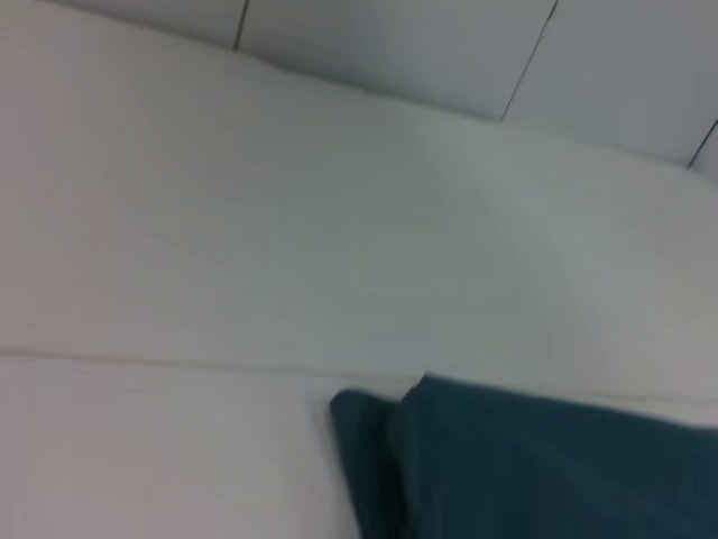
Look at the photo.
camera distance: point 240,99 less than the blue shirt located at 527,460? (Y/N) N
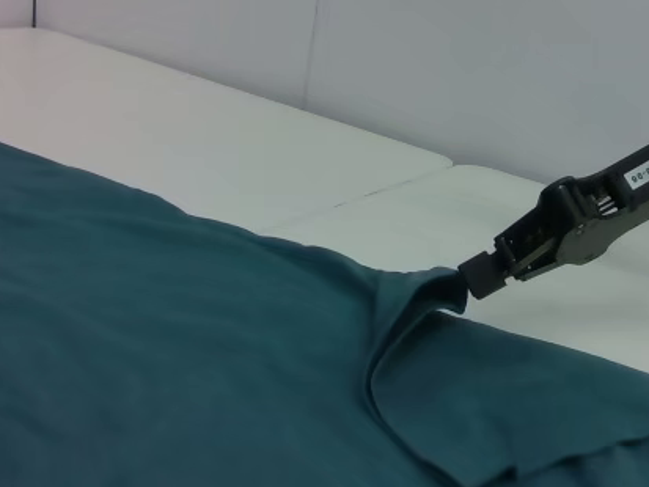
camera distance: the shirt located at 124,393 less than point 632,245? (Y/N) Y
